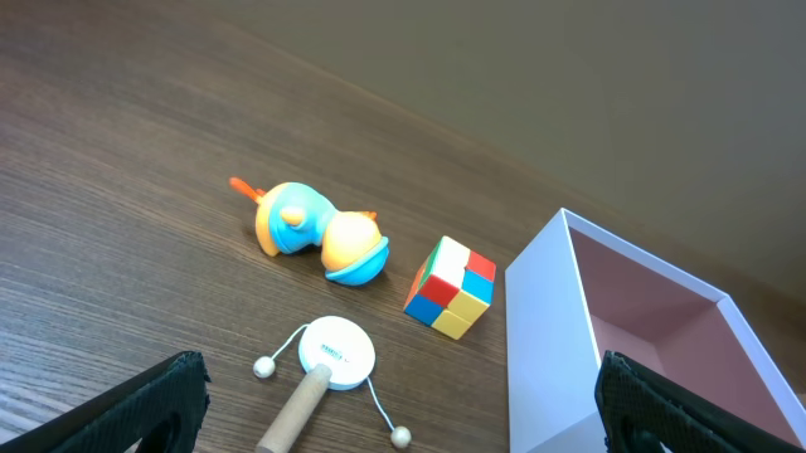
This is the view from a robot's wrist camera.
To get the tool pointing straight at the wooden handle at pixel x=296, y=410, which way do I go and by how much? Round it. 6 cm to the left and 11 cm down, then it's aligned.
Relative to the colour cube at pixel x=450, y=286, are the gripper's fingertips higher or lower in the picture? In the picture, the gripper's fingertips appear lower than the colour cube at pixel x=450, y=286.
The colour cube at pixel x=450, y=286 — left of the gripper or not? nope
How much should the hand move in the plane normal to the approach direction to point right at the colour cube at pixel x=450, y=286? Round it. The sideways and vertical offset from the gripper's axis to the colour cube at pixel x=450, y=286 is 3 cm to the right and 9 cm down.
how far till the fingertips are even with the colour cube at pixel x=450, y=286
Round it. 17 cm along the approach axis.
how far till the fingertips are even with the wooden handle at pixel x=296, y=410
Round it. 8 cm in the pointing direction.
